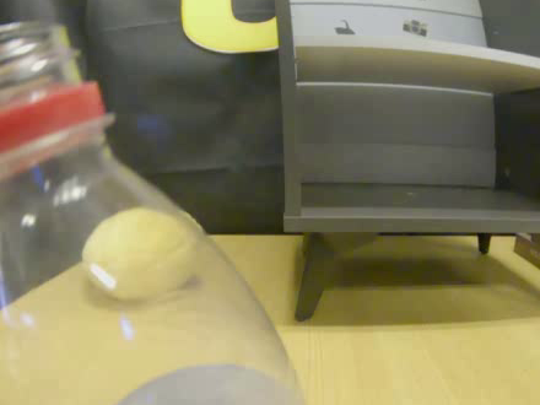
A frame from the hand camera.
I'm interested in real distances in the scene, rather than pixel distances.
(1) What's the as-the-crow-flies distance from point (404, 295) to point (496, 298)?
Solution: Straight line: 13.2 cm.
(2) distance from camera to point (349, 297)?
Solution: Point (349, 297) sits about 48.1 cm away.
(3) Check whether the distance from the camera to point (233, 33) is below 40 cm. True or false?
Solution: false
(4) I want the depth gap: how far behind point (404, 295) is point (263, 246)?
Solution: Looks like 24.8 cm.
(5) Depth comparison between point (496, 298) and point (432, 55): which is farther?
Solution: I'd go with point (496, 298).
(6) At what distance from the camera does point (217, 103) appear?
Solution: Point (217, 103) sits about 78.6 cm away.
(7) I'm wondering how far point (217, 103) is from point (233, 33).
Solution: It comes to 18.2 cm.
